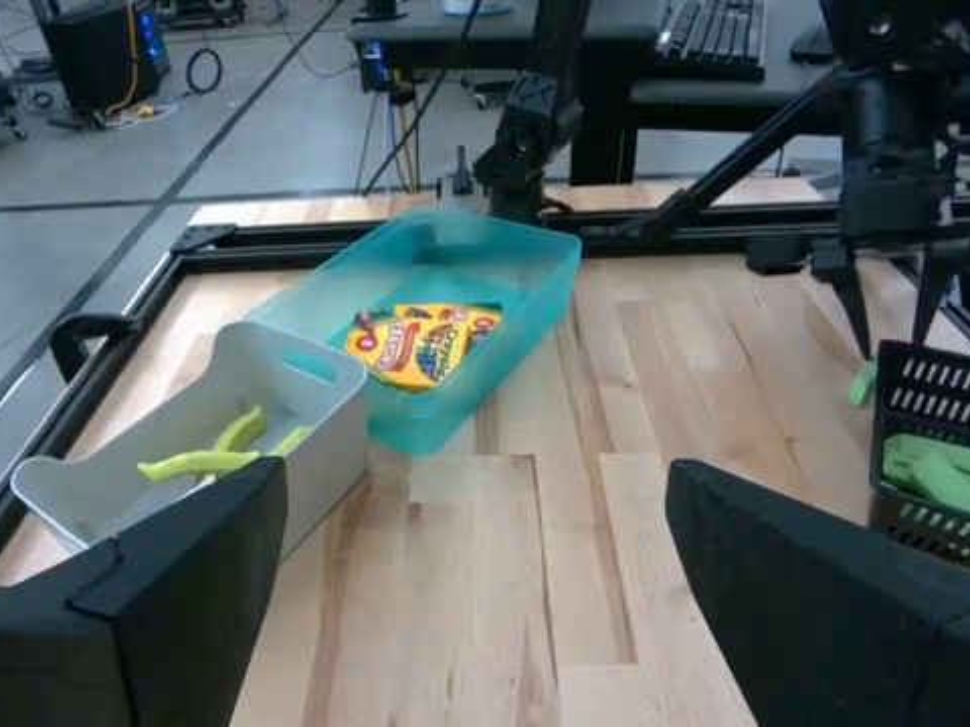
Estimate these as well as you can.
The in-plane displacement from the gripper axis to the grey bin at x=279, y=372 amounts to 11.7 centimeters left and 11.7 centimeters down.
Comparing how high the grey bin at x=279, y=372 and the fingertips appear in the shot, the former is higher.
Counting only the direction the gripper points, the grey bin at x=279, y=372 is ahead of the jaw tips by 37.2 centimeters.
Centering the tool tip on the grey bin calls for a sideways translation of 11.7 centimeters left.
